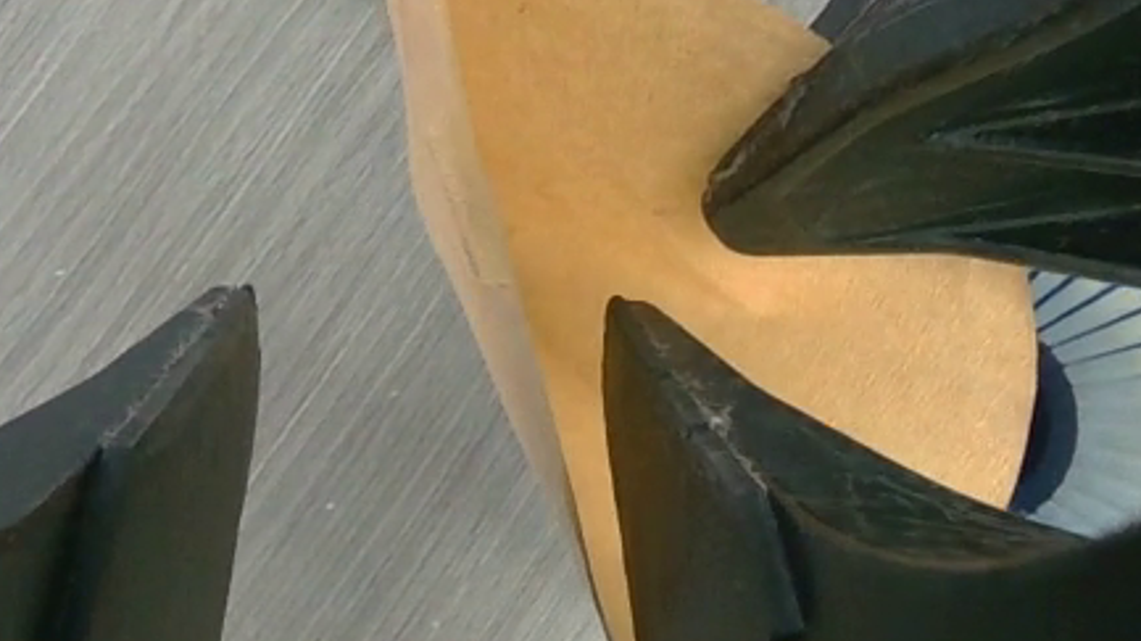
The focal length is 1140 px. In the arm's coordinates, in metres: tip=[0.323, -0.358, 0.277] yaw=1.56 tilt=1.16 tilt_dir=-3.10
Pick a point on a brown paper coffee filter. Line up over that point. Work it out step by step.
Brown paper coffee filter: at (596, 61)
Where the gripper would land: (518, 438)
Offset right in the image ≈ 0.024 m
Offset up in the image ≈ 0.027 m
Image right, in the arm's axes = (cos(yaw), sin(yaw)) = (cos(1.56), sin(1.56)) = (0.011, 1.000)
Image up, in the arm's axes = (-sin(yaw), cos(yaw)) = (-1.000, 0.011)
Move = offset right × image right + offset up × image up = 0.024 × (0.011, 1.000) + 0.027 × (-1.000, 0.011) = (-0.027, 0.024) m
Target = tip + move = (0.323, -0.358) + (-0.027, 0.024) = (0.296, -0.334) m
Length of the move = √((-0.027)² + 0.024²) = 0.036 m
Lined up already (within 0.02 m)? 0.036 ≥ 0.02, so no
